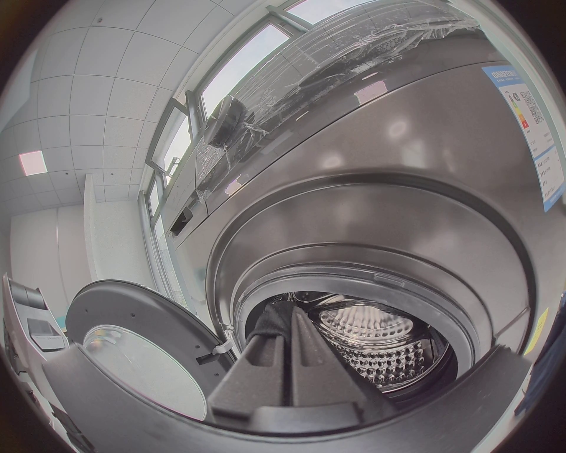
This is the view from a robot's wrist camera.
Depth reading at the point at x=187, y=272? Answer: roughly 280mm
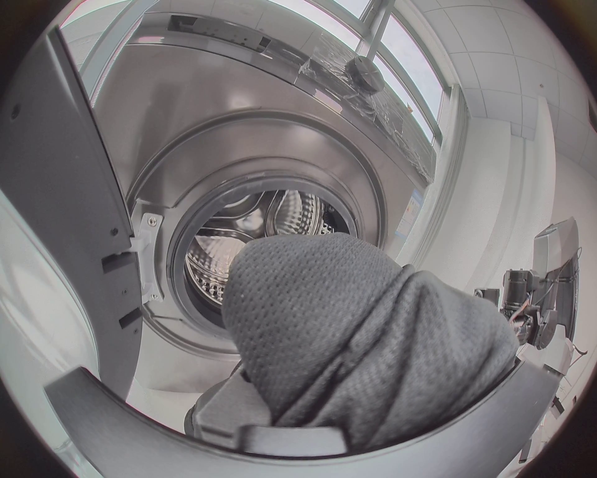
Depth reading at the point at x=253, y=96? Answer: roughly 129mm
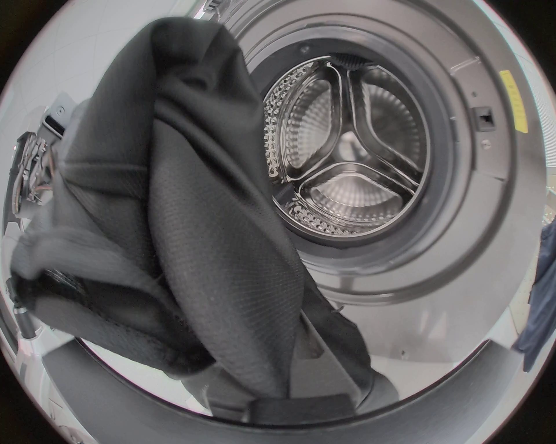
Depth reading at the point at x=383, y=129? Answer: roughly 290mm
